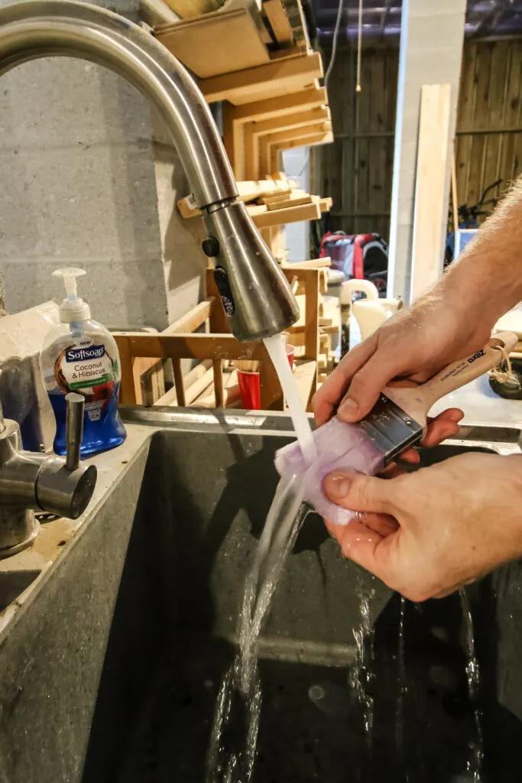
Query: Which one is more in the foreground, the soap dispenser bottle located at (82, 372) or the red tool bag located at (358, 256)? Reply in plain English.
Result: Depth-wise, of the soap dispenser bottle located at (82, 372) and the red tool bag located at (358, 256), the nearer is the soap dispenser bottle.
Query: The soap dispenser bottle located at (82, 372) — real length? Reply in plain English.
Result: The longest visible dimension of the soap dispenser bottle located at (82, 372) is 7.3 in.
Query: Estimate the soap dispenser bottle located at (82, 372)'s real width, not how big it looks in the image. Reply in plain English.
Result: From the image, the width of the soap dispenser bottle located at (82, 372) is estimated at 3.0 in.
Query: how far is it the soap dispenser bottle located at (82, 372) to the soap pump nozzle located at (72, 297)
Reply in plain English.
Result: distance from the soap dispenser bottle located at (82, 372) to the soap pump nozzle located at (72, 297) is roughly 2.8 in
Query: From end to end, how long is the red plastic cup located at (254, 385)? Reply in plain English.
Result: The maximum extent of the red plastic cup located at (254, 385) is roughly 4.5 in.
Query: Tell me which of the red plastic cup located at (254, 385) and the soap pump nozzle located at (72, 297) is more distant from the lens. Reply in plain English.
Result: Given the red plastic cup located at (254, 385) and the soap pump nozzle located at (72, 297), the farther one from the lens is the red plastic cup.
